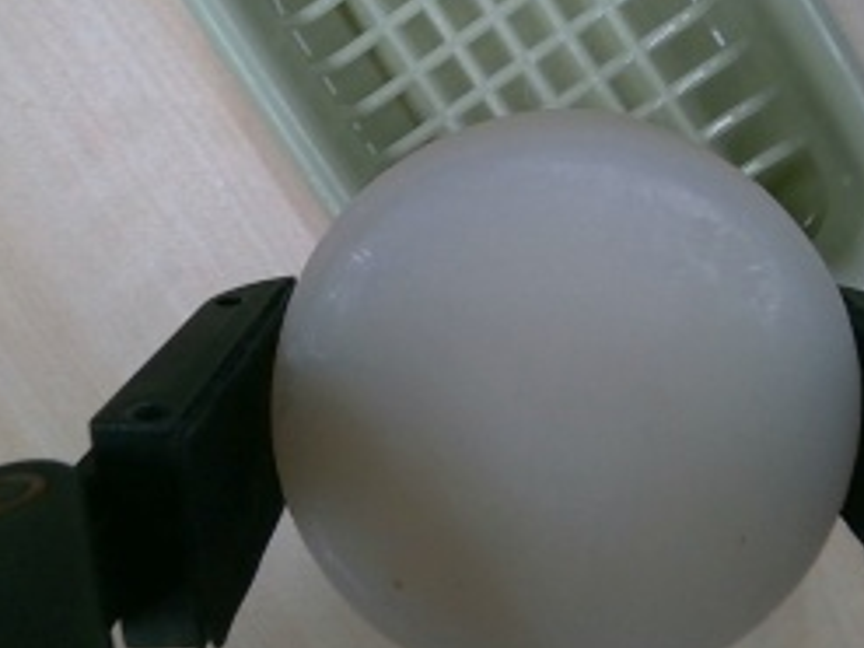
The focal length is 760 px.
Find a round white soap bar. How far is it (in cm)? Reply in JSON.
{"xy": [564, 369], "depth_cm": 7.4}
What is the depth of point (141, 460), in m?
0.06
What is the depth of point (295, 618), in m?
0.17
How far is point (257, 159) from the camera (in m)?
0.16
